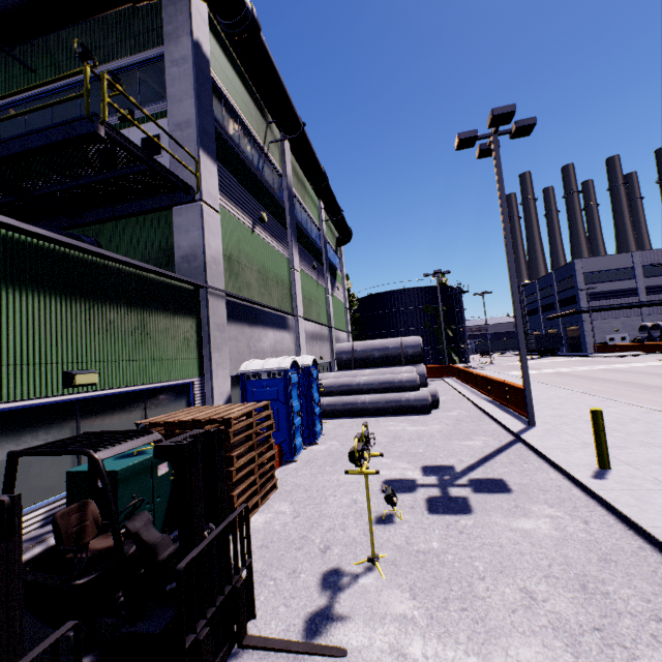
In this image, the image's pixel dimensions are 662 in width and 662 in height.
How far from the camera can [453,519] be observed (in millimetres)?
5504

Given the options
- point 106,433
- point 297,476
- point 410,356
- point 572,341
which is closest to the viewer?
point 106,433

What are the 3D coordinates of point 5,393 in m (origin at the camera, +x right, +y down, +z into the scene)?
(-4.46, 0.86, 4.54)

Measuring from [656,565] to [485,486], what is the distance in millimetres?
2784

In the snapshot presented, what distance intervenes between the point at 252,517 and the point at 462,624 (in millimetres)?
3989

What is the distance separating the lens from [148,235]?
992 cm

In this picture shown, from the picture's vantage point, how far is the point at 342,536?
17.4ft

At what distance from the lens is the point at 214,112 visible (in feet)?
37.0

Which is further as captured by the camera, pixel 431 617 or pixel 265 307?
pixel 265 307

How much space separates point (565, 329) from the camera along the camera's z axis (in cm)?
5916

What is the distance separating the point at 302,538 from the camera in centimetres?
533

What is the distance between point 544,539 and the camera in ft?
15.6

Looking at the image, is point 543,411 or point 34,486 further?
point 543,411

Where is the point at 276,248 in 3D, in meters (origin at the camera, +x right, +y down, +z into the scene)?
(-2.55, -3.85, 15.52)

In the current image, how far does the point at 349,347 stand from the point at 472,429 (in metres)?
11.4

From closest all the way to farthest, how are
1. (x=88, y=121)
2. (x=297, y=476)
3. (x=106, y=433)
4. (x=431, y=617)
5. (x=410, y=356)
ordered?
1. (x=431, y=617)
2. (x=106, y=433)
3. (x=88, y=121)
4. (x=297, y=476)
5. (x=410, y=356)

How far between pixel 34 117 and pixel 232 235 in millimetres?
7905

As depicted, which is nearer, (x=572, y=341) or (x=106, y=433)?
(x=106, y=433)

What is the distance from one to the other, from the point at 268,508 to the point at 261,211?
11594mm

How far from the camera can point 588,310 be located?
51375mm

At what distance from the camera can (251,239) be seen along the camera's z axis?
42.3 feet

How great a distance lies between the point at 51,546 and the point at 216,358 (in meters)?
5.98

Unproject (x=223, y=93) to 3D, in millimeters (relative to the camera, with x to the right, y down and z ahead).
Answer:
(-3836, -8505, 11859)
